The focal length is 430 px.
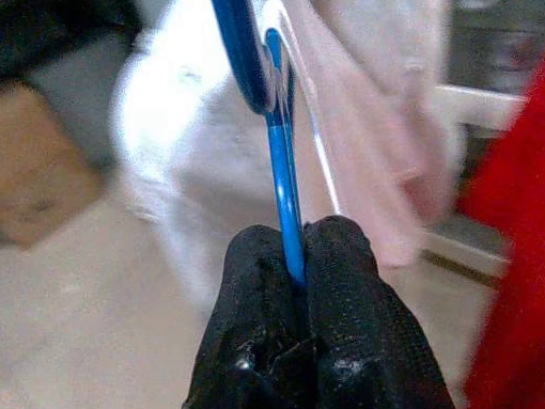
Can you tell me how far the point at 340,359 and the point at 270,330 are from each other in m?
0.011

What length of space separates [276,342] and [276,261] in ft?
0.066

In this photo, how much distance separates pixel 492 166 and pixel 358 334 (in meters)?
0.395

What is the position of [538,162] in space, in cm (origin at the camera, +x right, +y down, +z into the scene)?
(21.1, -3.3, 33.9)

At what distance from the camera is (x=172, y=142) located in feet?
0.790

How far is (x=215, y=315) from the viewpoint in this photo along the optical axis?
2.67 inches

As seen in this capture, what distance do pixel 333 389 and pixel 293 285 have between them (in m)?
0.022

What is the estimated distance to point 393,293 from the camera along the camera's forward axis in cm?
7.0

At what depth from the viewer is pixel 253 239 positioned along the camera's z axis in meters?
0.086

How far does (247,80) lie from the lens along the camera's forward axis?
0.070 metres

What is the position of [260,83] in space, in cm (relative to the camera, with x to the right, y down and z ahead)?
(-0.2, -2.0, 7.2)

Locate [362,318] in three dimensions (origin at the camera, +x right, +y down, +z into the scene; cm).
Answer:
(1.3, 1.7, 6.2)

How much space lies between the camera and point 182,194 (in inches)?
10.05

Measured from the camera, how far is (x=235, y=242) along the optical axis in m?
0.087

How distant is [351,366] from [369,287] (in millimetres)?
15

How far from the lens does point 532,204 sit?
0.349 metres

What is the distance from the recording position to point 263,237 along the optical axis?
86 millimetres
